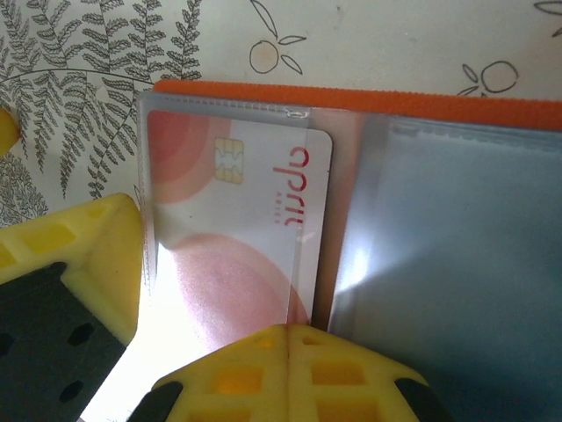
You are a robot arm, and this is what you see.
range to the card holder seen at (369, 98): 0.075 m
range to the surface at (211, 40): 0.093 m
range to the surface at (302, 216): 0.086 m
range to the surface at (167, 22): 0.099 m
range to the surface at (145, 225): 0.120 m
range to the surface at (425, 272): 0.072 m
